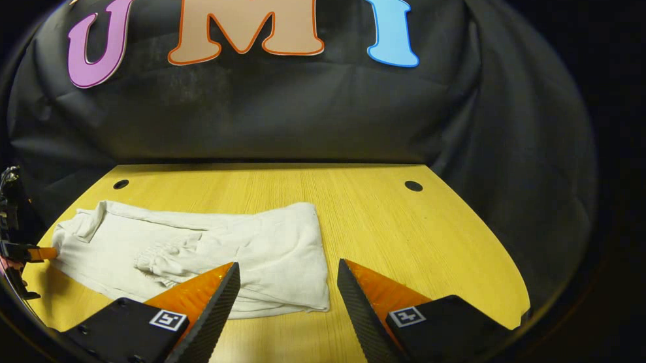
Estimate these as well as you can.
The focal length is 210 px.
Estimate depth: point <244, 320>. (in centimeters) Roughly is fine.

20cm

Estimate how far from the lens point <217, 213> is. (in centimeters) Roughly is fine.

39cm

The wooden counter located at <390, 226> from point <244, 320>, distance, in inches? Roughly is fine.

13in

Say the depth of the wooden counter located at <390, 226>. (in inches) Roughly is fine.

17in

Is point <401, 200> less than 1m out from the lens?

Yes

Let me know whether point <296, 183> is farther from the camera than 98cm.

No

